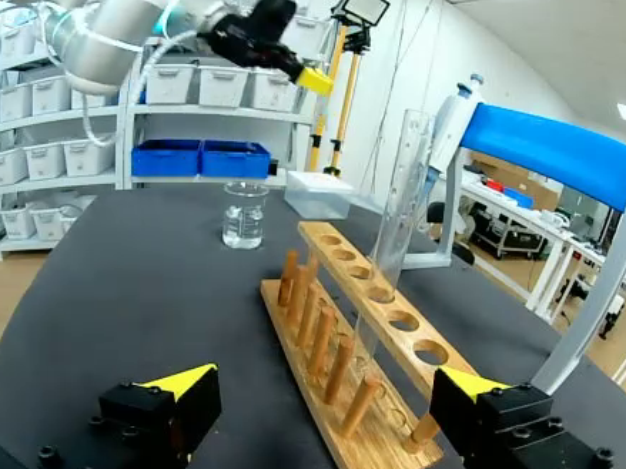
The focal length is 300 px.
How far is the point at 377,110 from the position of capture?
250.0 centimetres

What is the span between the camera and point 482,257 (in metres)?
2.82

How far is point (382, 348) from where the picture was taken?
0.902ft

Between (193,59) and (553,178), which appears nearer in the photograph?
(553,178)

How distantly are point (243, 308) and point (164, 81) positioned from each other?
1.61 meters

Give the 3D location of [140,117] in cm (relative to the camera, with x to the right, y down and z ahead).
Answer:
(-118.9, -83.2, 172.1)

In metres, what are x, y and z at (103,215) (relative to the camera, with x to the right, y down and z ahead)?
(-0.389, -0.044, 0.460)

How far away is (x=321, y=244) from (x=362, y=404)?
0.484 ft

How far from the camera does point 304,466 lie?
15.0cm

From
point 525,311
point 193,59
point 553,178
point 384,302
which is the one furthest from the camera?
point 193,59

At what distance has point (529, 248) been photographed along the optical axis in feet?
9.76

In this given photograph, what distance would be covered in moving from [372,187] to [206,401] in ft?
9.36

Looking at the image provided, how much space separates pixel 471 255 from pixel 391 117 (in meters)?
1.52

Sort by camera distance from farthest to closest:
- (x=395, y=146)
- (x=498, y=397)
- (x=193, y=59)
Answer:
(x=395, y=146)
(x=193, y=59)
(x=498, y=397)

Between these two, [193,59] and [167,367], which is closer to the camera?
[167,367]

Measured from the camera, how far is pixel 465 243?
289.4 cm

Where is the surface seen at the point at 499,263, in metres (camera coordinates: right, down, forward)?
(2.003, 0.266, 2.781)

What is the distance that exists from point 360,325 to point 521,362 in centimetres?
22.8

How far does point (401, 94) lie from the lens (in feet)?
8.32

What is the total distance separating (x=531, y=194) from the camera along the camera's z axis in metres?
2.53

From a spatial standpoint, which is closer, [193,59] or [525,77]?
[193,59]

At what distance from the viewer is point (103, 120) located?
1.71m

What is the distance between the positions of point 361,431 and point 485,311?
0.933ft
